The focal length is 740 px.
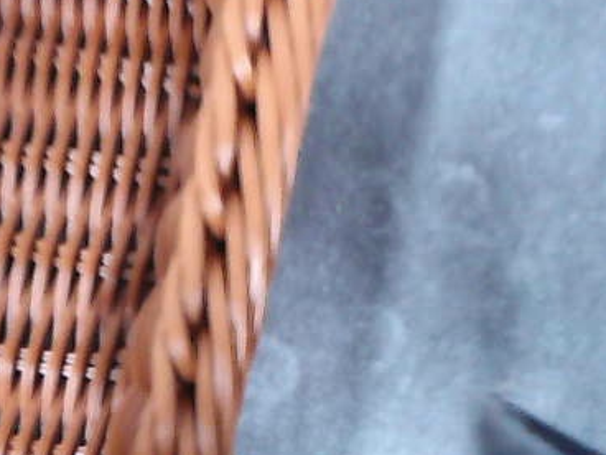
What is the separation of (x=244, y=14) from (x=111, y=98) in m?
0.070

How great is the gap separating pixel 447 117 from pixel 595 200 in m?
0.034

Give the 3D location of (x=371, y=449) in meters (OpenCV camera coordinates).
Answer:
(0.014, 0.047, 0.157)

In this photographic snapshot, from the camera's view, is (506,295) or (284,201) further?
(506,295)

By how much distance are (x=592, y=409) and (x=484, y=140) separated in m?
0.059

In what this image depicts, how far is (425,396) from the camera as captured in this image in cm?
15.7

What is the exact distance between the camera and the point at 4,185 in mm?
165

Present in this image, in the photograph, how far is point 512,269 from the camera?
15.8 centimetres

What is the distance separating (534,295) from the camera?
0.515ft

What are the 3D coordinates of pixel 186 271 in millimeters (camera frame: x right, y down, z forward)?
(-16, 6, 102)

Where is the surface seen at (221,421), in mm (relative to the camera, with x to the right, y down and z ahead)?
(-11, 27, 103)

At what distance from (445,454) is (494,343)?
25 millimetres

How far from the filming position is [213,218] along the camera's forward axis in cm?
10.4

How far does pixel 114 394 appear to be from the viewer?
16.1 centimetres

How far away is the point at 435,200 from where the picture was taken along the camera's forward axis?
6.35 inches

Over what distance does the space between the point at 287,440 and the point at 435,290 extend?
0.149 feet

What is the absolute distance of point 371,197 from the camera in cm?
16.3

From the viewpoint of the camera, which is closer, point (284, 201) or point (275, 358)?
point (284, 201)

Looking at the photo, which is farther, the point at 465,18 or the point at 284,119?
the point at 465,18

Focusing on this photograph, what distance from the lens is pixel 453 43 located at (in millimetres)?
165
